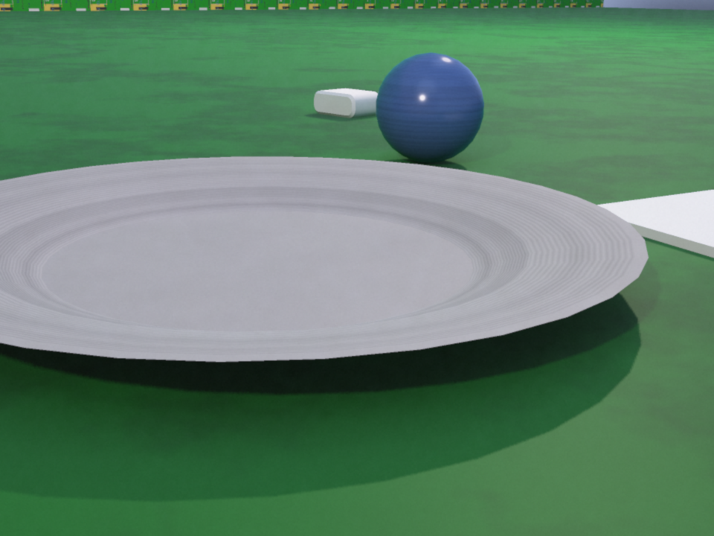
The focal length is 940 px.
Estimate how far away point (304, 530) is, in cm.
14.4
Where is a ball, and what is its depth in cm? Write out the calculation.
Location: (429, 107)
Endpoints: (375, 107), (483, 107)
Size in pixels = 483 - 375 = 108 px
Real size ≈ 4.9 cm
Distance = focal length · real size / size in pixels = 940 · 4.9 / 108 = 42.6 cm
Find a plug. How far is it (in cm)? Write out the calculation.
Location: (345, 103)
Endpoints: (345, 88), (345, 117)
Size in pixels = 117 - 88 = 29 px
Real size ≈ 1.8 cm
Distance = focal length · real size / size in pixels = 940 · 1.8 / 29 = 58.3 cm
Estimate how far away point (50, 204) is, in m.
0.305
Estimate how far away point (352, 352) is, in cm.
17.3
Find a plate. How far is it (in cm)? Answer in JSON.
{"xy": [294, 257], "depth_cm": 27.4}
